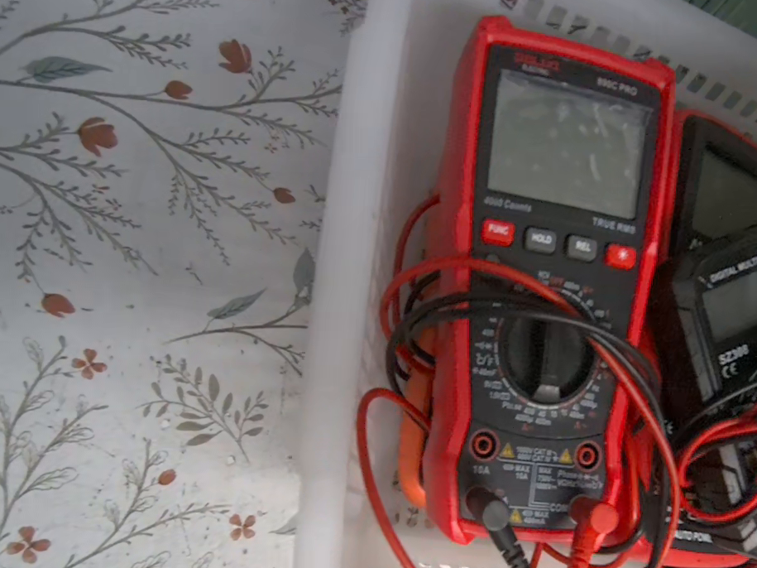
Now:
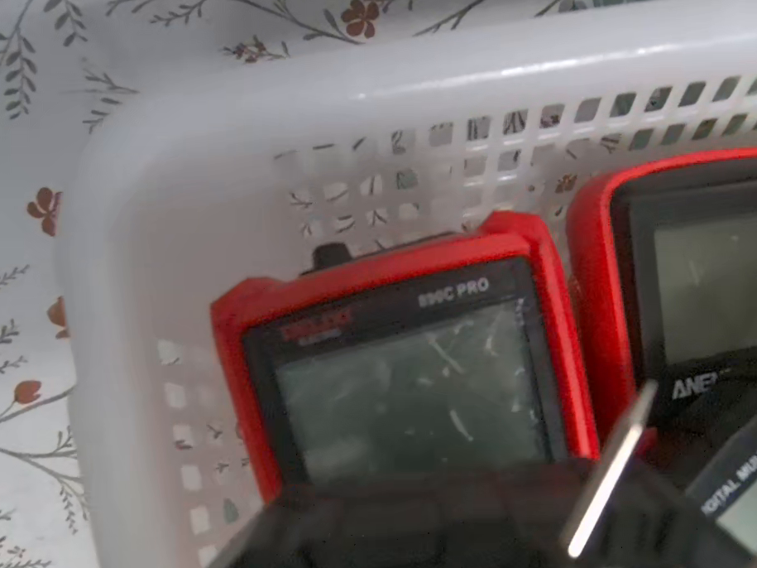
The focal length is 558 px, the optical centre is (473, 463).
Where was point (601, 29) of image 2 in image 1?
[709, 20]
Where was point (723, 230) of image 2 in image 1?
[735, 172]
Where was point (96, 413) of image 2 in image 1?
[370, 46]
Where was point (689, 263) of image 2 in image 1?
[716, 179]
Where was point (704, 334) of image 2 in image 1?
[712, 223]
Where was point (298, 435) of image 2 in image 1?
[497, 123]
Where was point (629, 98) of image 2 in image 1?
[704, 75]
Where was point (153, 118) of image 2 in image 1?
out of view
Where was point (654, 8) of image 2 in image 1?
[736, 28]
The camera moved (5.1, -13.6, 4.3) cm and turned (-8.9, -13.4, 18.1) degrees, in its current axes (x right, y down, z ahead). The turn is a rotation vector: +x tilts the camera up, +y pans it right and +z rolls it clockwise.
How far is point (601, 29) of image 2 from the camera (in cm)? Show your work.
Match in image 1: (709, 20)
Lens distortion: small, but non-square pixels can throw off triangulation
Estimated depth ≈ 13.7 cm
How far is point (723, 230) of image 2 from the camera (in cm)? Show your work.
Match in image 1: (735, 172)
Lens distortion: small, but non-square pixels can throw off triangulation
Estimated depth ≈ 15.5 cm
